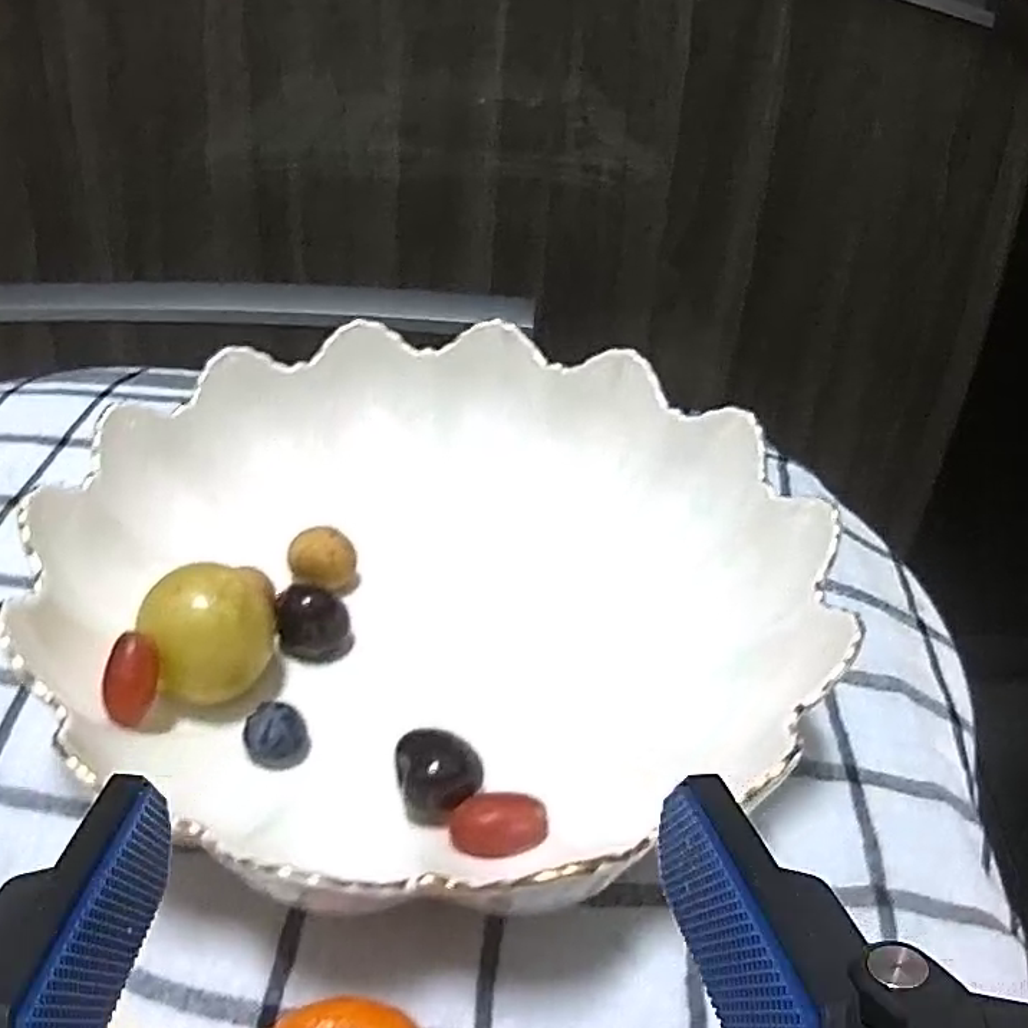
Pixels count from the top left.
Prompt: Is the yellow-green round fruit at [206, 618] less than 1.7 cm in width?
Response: no

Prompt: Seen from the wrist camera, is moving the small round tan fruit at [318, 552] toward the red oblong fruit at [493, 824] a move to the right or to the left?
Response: right

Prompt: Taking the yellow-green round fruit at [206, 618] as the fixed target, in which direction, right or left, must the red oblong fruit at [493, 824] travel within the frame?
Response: left

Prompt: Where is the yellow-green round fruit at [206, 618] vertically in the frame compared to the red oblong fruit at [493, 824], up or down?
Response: up

